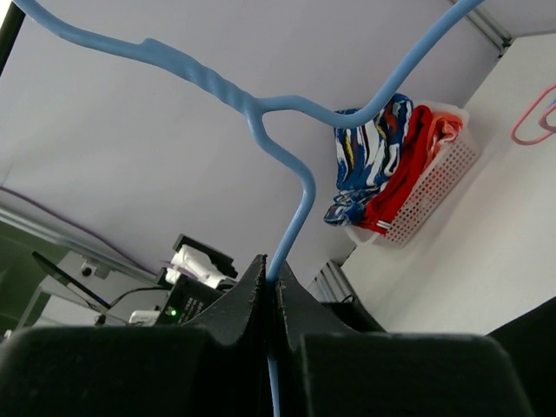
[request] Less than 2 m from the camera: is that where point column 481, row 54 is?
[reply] Yes.
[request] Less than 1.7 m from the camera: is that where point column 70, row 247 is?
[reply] Yes.
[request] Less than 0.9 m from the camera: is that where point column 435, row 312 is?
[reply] Yes.
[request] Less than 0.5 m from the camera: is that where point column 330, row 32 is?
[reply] No.
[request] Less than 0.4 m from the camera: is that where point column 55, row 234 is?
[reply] No.
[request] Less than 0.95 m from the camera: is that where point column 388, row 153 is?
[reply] Yes.
